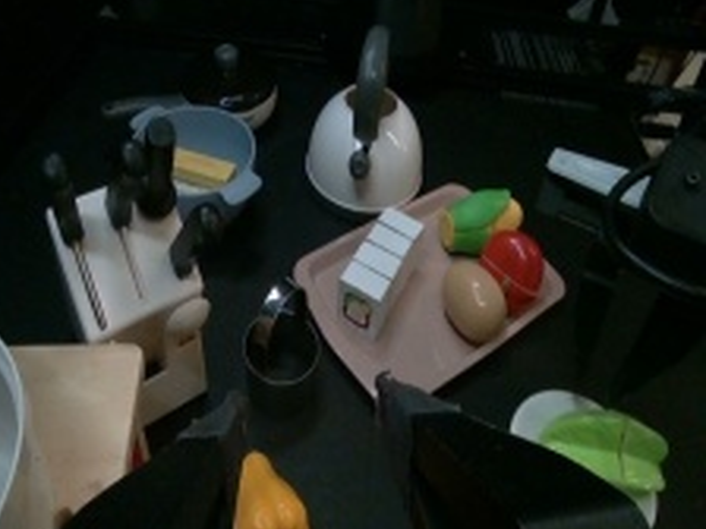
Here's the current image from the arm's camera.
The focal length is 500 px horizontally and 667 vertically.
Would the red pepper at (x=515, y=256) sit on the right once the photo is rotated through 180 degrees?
No.

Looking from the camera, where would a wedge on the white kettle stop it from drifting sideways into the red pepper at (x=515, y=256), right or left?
Right.

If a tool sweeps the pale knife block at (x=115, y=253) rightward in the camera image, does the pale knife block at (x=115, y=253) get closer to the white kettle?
Yes.

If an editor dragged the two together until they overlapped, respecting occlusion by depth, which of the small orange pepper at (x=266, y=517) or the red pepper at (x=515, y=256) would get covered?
The red pepper.

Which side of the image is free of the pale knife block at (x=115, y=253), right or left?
Right.

